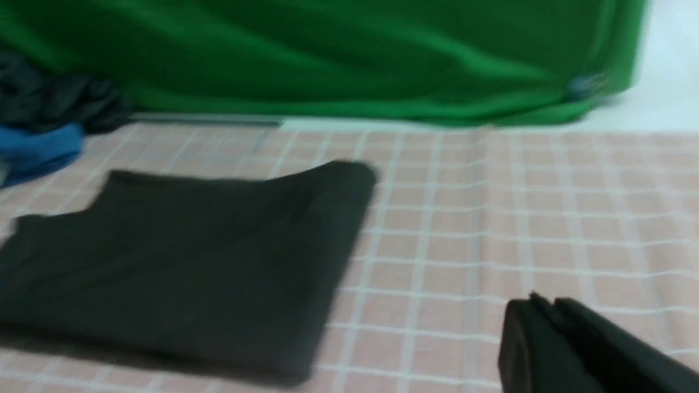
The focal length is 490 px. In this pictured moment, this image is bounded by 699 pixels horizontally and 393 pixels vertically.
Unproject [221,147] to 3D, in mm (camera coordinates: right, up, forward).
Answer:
(-185, 78, 663)

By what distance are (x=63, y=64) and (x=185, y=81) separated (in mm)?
197

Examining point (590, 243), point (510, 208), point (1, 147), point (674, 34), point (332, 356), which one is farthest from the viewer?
point (674, 34)

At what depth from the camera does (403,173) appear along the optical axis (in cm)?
57.9

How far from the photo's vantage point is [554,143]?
1.960 ft

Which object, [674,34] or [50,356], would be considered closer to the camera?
[50,356]

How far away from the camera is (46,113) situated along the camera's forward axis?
666mm

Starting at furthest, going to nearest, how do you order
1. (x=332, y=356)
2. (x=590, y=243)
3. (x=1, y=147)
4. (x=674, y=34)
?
(x=674, y=34) → (x=1, y=147) → (x=590, y=243) → (x=332, y=356)

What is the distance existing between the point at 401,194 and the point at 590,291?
8.45 inches

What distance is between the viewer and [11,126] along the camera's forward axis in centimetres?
62.9

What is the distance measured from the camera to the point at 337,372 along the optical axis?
0.38 metres

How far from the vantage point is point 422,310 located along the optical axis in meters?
0.42

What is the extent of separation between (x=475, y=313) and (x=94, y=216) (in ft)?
1.38

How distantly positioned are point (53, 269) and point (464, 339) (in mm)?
383

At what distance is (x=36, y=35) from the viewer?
0.73 meters

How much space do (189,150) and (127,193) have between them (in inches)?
4.41

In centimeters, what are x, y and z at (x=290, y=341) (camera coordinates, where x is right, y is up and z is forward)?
(-5.3, -10.6, 38.4)

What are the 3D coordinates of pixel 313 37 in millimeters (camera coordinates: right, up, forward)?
(-59, 218, 642)

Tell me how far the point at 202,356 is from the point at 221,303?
0.05 meters

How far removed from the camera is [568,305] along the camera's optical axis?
0.336 feet

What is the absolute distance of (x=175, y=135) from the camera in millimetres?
700

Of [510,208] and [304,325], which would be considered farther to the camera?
[510,208]

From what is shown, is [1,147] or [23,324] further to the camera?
[1,147]
